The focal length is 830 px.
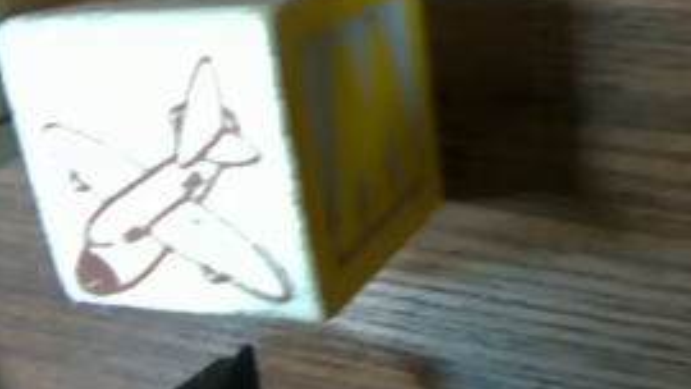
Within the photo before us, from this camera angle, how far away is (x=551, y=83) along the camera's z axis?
0.093m

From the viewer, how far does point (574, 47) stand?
0.090m

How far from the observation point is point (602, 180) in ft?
0.311

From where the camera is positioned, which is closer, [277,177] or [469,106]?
[277,177]

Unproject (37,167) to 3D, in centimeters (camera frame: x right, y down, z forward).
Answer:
(-3.0, -0.3, 9.1)

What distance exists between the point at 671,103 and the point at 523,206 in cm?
2.3

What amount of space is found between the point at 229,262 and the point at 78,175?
1.8cm

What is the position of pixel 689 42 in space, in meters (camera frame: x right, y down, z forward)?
(0.037, -0.016, 0.084)

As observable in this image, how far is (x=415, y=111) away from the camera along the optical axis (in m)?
0.096

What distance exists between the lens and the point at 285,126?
0.076 meters

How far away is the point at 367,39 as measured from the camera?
86 mm

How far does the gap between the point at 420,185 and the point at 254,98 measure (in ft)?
0.094

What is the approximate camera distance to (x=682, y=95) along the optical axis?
8.6 centimetres

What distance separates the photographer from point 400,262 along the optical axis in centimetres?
11.3

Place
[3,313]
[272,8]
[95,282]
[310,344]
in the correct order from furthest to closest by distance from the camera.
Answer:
[3,313]
[310,344]
[95,282]
[272,8]

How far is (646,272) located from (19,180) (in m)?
0.096

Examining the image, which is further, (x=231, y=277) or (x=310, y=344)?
(x=310, y=344)

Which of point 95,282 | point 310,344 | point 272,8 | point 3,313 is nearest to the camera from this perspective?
point 272,8

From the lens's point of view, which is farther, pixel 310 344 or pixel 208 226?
pixel 310 344

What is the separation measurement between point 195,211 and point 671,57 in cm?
5.2

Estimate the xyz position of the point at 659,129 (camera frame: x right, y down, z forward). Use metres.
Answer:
(0.035, -0.007, 0.089)

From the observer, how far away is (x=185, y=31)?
0.076 meters

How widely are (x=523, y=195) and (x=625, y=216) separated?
0.013 metres
